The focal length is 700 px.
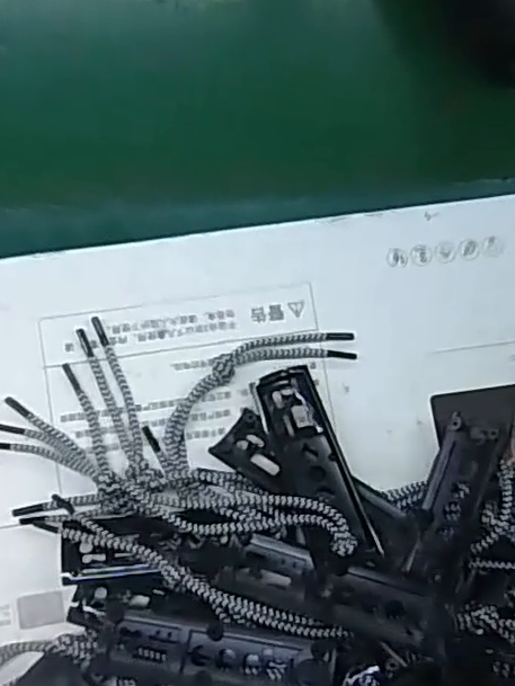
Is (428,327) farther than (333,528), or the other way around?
(428,327)

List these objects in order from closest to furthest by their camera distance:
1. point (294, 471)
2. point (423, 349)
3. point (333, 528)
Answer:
point (333, 528) → point (294, 471) → point (423, 349)

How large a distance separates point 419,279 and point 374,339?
0.04 meters

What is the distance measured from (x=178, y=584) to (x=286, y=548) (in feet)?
0.16

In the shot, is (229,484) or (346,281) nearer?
(229,484)

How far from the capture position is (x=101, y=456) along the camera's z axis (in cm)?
32.8

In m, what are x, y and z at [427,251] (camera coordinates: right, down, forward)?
(0.085, -0.044, 0.358)

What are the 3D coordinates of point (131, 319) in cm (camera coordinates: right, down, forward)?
(-6.0, -1.0, 34.9)

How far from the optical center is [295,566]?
28.9 cm

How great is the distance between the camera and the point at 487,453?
0.964ft

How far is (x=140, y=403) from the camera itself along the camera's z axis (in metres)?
0.34

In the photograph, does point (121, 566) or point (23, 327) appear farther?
point (23, 327)

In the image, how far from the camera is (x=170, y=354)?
0.34 meters

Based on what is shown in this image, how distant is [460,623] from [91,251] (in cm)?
24.4

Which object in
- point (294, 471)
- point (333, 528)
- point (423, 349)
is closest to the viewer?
point (333, 528)

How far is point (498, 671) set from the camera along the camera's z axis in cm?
27.0

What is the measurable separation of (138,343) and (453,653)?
0.670ft

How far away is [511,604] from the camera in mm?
278

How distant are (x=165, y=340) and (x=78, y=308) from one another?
0.142 feet

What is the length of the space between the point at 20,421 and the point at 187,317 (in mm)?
92

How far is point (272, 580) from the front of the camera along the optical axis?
0.29 meters

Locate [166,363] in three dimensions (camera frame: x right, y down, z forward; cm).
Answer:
(-4.3, 1.1, 34.4)

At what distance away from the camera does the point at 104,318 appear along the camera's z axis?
347 mm
